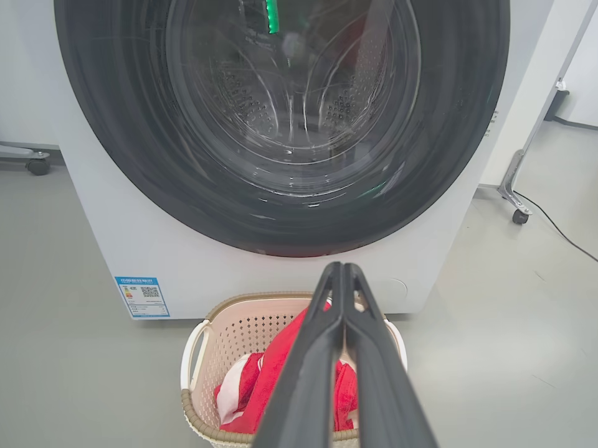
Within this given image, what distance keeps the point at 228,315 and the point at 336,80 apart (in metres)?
0.364

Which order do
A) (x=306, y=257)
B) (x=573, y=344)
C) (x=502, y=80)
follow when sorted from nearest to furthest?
(x=502, y=80)
(x=306, y=257)
(x=573, y=344)

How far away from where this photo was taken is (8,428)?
377mm

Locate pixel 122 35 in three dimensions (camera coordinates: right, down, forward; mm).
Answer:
(-171, -184, 321)

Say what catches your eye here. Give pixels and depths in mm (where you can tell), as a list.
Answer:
- red clothes (268, 379)
- caster (519, 217)
- cream basket (219, 336): 460 mm
- white washing machine (126, 248): 509 mm

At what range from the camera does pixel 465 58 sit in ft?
1.085

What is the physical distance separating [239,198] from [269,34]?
0.651 feet

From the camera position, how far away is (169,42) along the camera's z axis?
1.141ft

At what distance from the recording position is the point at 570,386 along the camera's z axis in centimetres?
59.1

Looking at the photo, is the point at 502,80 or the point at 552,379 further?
the point at 552,379

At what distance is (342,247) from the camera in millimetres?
444

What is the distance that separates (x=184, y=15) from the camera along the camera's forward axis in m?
0.338

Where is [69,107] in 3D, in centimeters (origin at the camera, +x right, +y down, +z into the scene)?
(-26.9, -13.7, 39.0)

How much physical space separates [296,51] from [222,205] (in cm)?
21.1

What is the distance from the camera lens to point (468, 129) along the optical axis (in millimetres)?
356

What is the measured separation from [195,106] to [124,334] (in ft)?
1.233

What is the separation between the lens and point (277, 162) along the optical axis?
0.427 meters

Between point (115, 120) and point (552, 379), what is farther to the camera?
point (552, 379)
